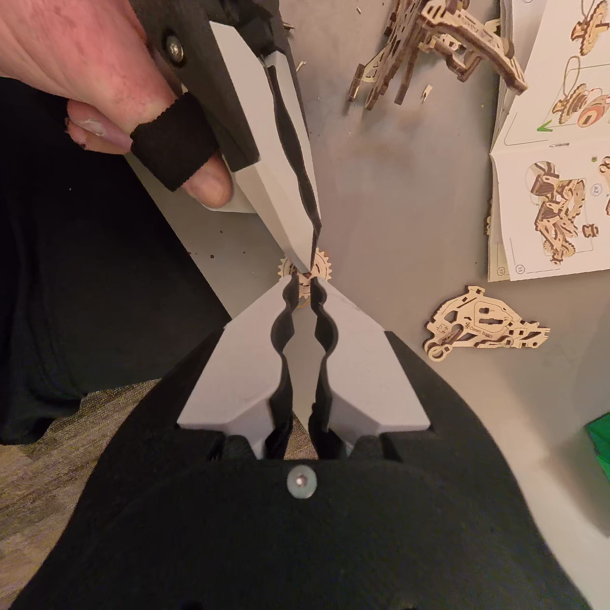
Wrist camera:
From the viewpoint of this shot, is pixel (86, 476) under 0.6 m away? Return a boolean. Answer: False
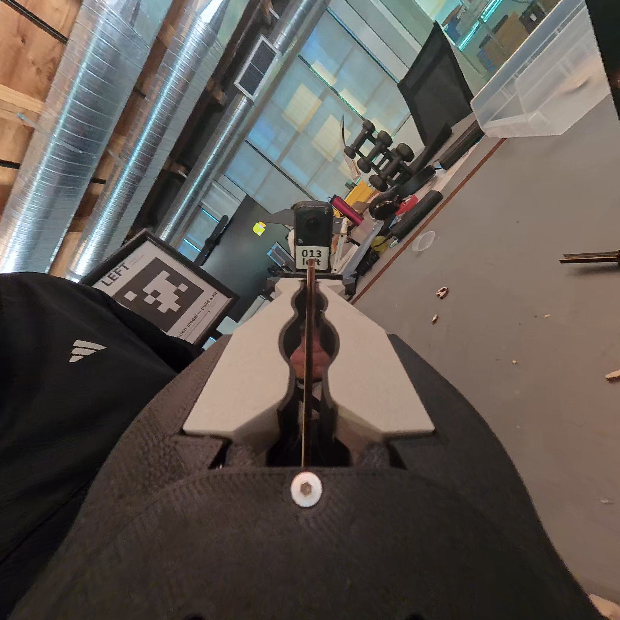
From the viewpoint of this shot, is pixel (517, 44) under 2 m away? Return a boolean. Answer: False
